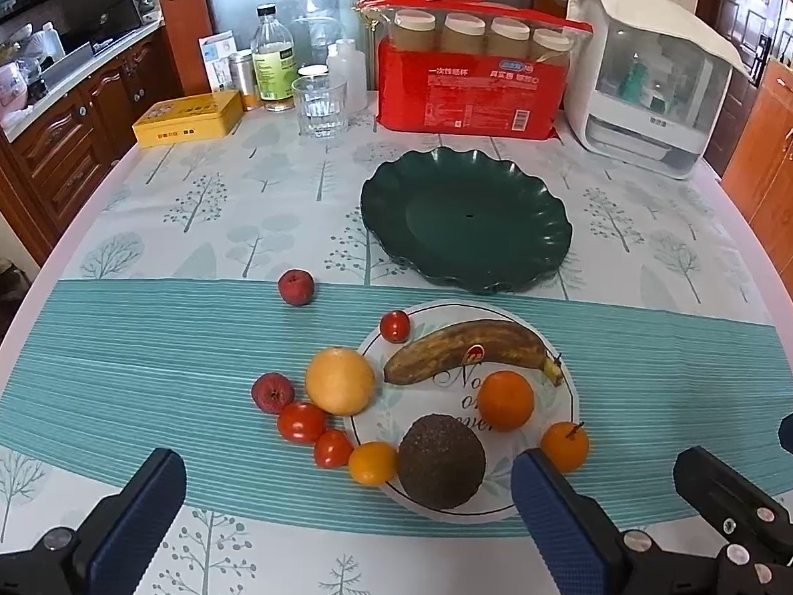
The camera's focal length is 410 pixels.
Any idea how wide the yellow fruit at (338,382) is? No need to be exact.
5 cm

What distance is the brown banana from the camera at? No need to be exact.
32 cm

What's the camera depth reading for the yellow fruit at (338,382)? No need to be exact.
29 cm

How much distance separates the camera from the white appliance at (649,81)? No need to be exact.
40 cm

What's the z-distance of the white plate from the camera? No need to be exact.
32 cm

